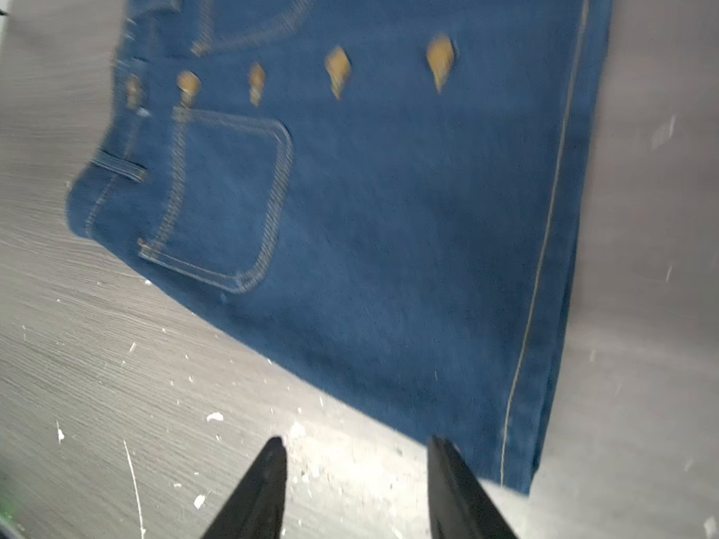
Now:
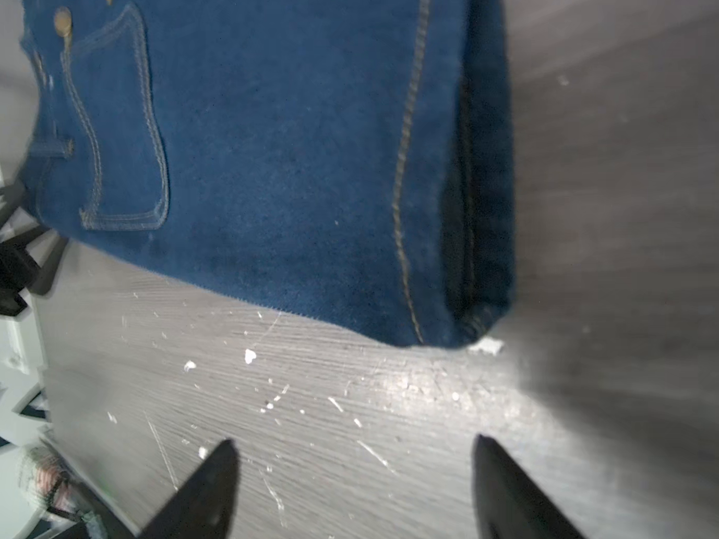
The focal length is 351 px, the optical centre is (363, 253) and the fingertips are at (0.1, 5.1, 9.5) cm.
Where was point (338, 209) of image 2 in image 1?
[439, 366]
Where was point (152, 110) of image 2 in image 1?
[278, 212]
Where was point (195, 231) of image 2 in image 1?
[284, 317]
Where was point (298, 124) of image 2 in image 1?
[417, 292]
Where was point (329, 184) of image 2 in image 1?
[434, 345]
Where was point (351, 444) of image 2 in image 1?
[382, 527]
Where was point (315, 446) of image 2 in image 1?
[344, 522]
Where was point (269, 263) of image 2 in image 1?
[367, 378]
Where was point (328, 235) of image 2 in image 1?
[427, 381]
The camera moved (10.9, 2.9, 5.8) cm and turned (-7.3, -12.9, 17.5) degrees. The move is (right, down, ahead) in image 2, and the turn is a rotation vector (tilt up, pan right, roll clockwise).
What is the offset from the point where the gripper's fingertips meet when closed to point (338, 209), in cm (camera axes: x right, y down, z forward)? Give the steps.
Same point in image 1: (439, 366)
Lens distortion: small
With the camera's turn undone = (439, 366) rotated by (7.3, 12.9, -17.5) degrees = (549, 285)
Disparity in x = 549 − 338 = 211 px
Pixels from centre = 549 − 363 = 186 px
Depth = (focal length × move right − pixels from centre × move ahead) ÷ disparity = (351 × 10.9 − 186 × 5.8) ÷ 211 = (3825.9 − 1078.8) ÷ 211 = 2747.1 ÷ 211 = 13.0 cm
Right of the camera = (x − centre x) × depth ÷ focal length = (338 − 363) × 13.0 ÷ 351 = -0.9 cm
Down from the camera = (y − centre y) × depth ÷ focal length = (209 − 253) × 13.0 ÷ 351 = -1.6 cm
Offset = (right, down, depth) − fingertips = (-0.9, -1.6, 13.0) − (0.1, 5.1, 9.5) = (-1.0, -6.7, 3.5) cm
Would closing now pinch that exact spot? no
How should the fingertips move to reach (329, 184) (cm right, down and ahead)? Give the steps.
Same point in image 1: (434, 345)
Lens distortion: small
With the camera's turn undone = (434, 345) rotated by (7.3, 12.9, -17.5) degrees = (538, 265)
Disparity in x = 538 − 329 = 209 px
Pixels from centre = 538 − 363 = 175 px
Depth = (focal length × move right − pixels from centre × move ahead) ÷ disparity = (351 × 10.9 − 175 × 5.8) ÷ 209 = (3825.9 − 1015) ÷ 209 = 2810.9 ÷ 209 = 13.4 cm
Right of the camera = (x − centre x) × depth ÷ focal length = (329 − 363) × 13.4 ÷ 351 = -1.3 cm
Down from the camera = (y − centre y) × depth ÷ focal length = (184 − 253) × 13.4 ÷ 351 = -2.6 cm
Offset = (right, down, depth) − fingertips = (-1.3, -2.6, 13.4) − (0.1, 5.1, 9.5) = (-1.4, -7.7, 3.9) cm
Would closing now pinch that exact spot? no
